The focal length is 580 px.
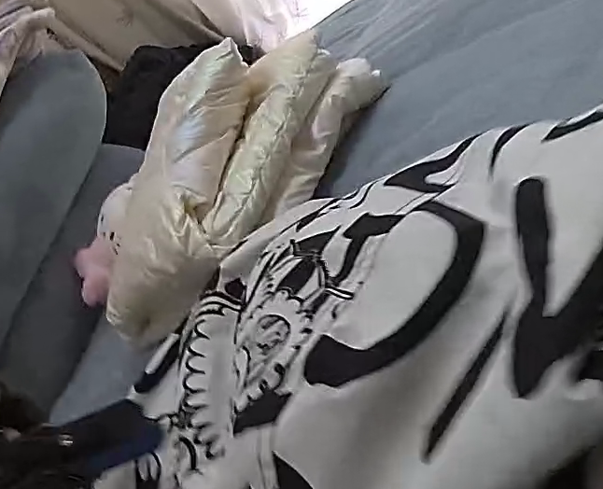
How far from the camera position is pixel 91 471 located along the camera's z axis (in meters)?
0.28

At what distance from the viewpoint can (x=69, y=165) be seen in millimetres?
1188

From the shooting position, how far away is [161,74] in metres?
1.51

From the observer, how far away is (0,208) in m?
1.06

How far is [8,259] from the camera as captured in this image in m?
1.06

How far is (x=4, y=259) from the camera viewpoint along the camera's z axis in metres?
1.05

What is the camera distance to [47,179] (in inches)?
44.94

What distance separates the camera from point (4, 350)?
1047 millimetres
